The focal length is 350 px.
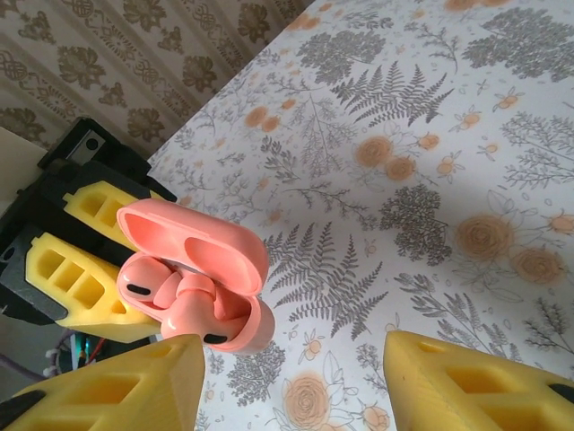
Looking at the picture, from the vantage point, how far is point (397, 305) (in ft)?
0.937

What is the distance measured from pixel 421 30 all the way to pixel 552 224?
30.6 centimetres

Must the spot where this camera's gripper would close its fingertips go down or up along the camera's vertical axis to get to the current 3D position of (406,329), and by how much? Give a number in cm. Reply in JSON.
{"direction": "down", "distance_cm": 5.3}

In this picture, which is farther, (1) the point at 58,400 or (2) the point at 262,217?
(2) the point at 262,217

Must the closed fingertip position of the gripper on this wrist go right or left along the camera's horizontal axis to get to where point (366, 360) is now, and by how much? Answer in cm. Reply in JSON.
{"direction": "right", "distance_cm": 6.0}

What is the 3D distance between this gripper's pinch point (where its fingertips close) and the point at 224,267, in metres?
0.037

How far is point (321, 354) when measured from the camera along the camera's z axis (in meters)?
0.296

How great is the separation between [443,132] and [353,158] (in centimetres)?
9.4

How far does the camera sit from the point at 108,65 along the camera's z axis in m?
0.584

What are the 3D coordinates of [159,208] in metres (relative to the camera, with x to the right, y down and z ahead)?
(-0.043, -0.002, 0.116)

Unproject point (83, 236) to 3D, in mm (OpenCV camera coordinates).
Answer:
(-98, 10, 165)

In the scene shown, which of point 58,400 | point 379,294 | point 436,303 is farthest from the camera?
point 379,294

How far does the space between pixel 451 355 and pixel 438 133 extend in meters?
0.319

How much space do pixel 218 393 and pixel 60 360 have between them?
0.274m

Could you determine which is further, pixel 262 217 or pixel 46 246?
pixel 262 217

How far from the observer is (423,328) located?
26.8 centimetres

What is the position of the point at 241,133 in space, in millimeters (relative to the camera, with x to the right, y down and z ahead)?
(-71, -122, 522)

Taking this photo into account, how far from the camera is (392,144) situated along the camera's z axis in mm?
372

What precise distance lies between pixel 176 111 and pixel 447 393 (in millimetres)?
707

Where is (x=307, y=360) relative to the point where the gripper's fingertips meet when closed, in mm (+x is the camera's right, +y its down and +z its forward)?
(14, 89, 206)

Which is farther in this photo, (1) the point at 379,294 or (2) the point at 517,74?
(2) the point at 517,74

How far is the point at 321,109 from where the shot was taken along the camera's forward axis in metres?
0.460

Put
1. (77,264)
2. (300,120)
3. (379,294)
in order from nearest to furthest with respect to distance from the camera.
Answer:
(77,264) → (379,294) → (300,120)

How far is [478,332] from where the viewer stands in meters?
0.248

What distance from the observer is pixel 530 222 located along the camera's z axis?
268 millimetres

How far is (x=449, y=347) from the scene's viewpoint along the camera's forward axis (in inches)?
3.11

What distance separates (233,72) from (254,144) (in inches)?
11.10
